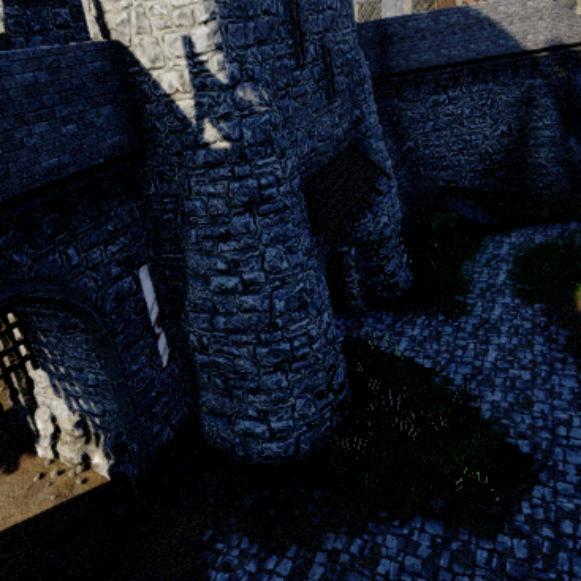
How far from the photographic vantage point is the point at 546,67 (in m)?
25.0

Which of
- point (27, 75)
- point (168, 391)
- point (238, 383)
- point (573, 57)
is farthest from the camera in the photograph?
point (573, 57)

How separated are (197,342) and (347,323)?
735 centimetres

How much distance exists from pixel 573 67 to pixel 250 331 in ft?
76.0

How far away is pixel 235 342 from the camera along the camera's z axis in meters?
13.0

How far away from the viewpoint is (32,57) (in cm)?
910

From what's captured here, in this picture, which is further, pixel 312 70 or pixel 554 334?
pixel 554 334

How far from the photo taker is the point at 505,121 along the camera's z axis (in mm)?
26054

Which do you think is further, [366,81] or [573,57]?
[573,57]

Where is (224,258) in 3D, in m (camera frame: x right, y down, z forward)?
(-1.64, -0.82, 12.26)

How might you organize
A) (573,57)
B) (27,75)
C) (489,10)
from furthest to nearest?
(573,57), (489,10), (27,75)

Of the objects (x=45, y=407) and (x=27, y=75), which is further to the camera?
(x=45, y=407)

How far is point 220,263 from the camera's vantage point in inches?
484

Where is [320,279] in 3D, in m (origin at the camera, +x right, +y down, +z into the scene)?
(0.79, -0.37, 14.03)

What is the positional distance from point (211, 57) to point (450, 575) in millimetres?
11692

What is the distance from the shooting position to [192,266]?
12963 mm

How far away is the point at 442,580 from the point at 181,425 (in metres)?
8.01

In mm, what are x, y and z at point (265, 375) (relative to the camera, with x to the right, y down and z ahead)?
(-685, 2081, 13303)

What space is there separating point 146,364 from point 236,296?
3541mm

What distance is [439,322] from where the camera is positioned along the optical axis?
1879 centimetres

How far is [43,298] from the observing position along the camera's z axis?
34.4ft

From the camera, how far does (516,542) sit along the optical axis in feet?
38.0

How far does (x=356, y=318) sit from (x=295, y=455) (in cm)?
680
